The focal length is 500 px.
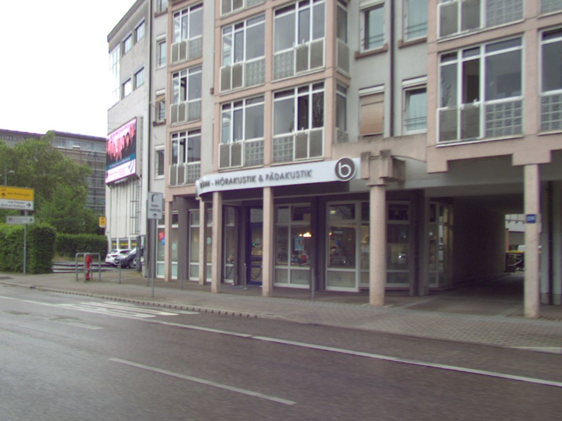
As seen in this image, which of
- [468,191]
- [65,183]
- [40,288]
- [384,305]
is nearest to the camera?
[384,305]

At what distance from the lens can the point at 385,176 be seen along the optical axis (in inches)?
576

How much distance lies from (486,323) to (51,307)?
11.6m

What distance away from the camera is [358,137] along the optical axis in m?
16.6

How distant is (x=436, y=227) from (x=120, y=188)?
3867cm

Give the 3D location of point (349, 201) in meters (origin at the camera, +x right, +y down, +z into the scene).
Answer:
(2.46, -0.33, 19.16)

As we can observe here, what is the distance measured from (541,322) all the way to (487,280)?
12.2 m

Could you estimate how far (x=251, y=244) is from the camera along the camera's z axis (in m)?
21.6

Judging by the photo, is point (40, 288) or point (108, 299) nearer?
point (108, 299)

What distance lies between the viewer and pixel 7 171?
207 feet

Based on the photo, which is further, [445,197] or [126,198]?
[126,198]

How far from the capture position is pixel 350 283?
63.0ft

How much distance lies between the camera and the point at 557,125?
1487cm

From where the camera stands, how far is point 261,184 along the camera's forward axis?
55.8ft

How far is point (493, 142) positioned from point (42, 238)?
72.6 ft

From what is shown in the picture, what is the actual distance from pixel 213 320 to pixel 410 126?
8.54 m

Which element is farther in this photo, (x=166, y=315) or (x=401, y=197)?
(x=401, y=197)

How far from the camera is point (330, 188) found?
17.1 meters

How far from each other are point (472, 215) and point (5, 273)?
2574 centimetres

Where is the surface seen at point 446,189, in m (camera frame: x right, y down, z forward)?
(4.70, -0.57, 15.53)

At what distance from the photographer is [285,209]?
20.8 metres

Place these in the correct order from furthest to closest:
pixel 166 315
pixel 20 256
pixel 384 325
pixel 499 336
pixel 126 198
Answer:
pixel 126 198 → pixel 20 256 → pixel 166 315 → pixel 384 325 → pixel 499 336

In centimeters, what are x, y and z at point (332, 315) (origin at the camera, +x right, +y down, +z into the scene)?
(131, 266, 1324)
